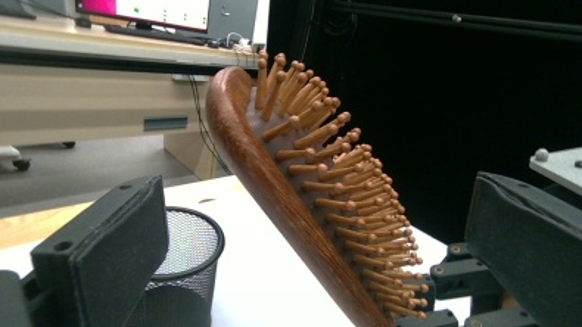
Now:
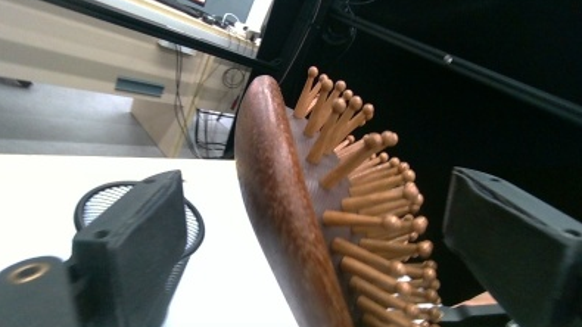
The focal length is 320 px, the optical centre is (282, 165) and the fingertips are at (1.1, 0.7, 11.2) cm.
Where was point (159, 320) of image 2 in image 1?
[207, 325]
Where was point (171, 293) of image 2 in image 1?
[207, 301]
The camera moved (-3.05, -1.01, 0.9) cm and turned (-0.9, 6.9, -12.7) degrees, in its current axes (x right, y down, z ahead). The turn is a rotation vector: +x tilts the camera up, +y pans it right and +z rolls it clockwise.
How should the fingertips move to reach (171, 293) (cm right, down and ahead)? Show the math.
In image 1: (207, 301)
Lens distortion: small
With the camera's turn undone = (207, 301) rotated by (0.9, -6.9, 12.7) degrees = (137, 276)
Shift in x = 137 − 171 = -34 px
Pixels from centre = 137 − 282 = -145 px
Depth = (focal length × move right − pixels from centre × move ahead) ÷ shift = (320 × (-3.05) − (-145) × 0.9) ÷ (-34) = (-976 − (-130.5)) ÷ (-34) = -845.5 ÷ (-34) = 24.9 cm
Right of the camera ≈ -8.7 cm
Down from the camera ≈ 10.1 cm
From the fingertips = (right, down, depth) − fingertips = (-8.7, 10.1, 24.9) − (1.1, 0.7, 11.2) = (-9.8, 9.4, 13.7) cm
Between the fingers? no
